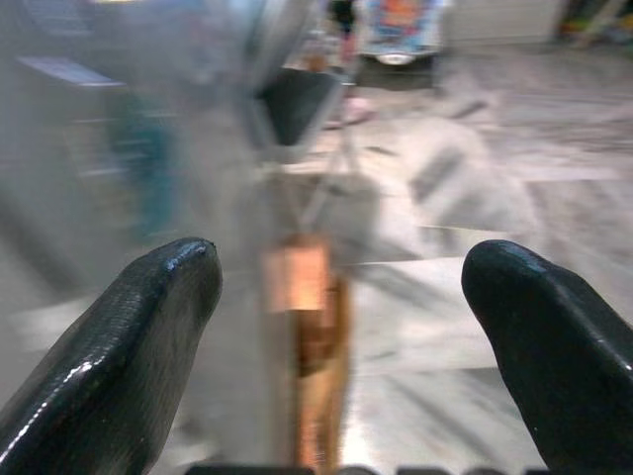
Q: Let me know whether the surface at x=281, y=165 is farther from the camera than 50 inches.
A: no
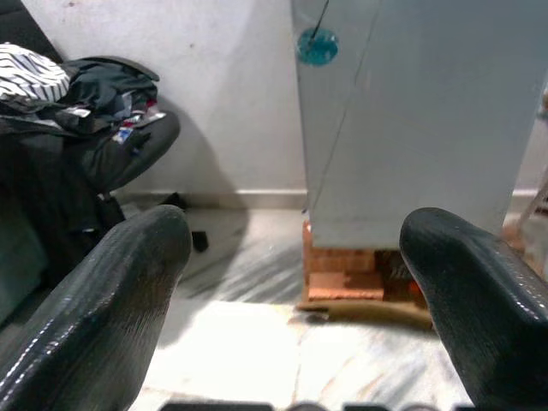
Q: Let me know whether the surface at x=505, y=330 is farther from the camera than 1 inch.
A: yes
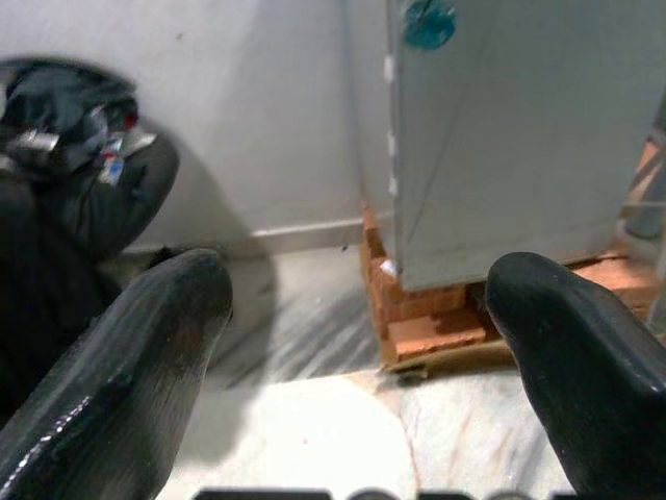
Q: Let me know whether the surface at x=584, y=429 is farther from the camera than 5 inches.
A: no
